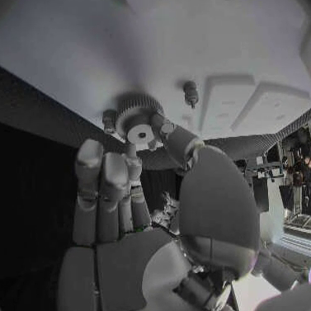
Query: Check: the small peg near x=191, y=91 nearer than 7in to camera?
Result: Yes
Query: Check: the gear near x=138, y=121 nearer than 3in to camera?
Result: No
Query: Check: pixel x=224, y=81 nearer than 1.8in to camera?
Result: No
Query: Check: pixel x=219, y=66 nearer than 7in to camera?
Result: Yes
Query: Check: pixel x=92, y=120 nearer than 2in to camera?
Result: No
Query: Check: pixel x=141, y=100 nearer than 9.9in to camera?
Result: Yes
